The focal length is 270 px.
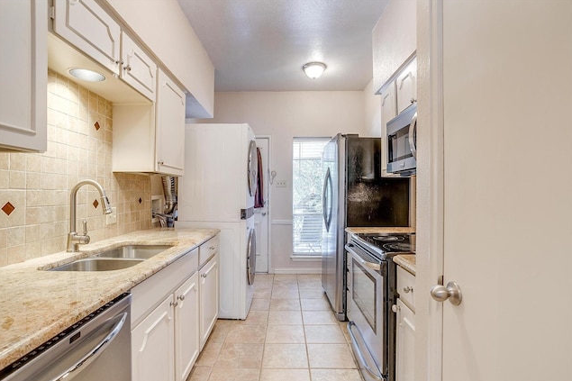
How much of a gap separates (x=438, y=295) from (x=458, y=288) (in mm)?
56

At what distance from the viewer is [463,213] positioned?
0.74 meters

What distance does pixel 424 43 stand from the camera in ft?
3.00

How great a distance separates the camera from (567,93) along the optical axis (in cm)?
49

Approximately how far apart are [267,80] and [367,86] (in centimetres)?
135

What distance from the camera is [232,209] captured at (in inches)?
98.3

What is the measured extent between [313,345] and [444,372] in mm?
1531

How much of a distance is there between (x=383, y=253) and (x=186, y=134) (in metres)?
1.96

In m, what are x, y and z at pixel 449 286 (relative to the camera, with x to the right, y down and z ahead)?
(0.47, 0.28, 0.79)

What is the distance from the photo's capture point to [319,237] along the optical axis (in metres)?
4.02

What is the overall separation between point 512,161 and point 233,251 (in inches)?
88.3

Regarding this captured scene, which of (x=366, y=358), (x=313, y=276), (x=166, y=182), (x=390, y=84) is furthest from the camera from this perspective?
(x=313, y=276)

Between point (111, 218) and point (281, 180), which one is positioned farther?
point (281, 180)

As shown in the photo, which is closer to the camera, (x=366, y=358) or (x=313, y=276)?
(x=366, y=358)

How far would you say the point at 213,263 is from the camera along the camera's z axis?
7.32 feet

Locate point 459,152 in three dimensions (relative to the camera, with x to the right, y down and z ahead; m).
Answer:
(0.48, -0.11, 0.76)

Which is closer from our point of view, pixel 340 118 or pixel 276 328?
pixel 276 328

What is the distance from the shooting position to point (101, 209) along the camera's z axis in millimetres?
1790

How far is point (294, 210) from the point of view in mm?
4020

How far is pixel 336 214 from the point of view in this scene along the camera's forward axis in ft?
8.51

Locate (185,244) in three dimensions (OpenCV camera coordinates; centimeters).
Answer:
(-63, 33, 169)

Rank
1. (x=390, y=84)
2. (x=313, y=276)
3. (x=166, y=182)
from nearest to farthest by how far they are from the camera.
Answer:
(x=390, y=84) < (x=166, y=182) < (x=313, y=276)

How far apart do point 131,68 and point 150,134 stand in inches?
17.5
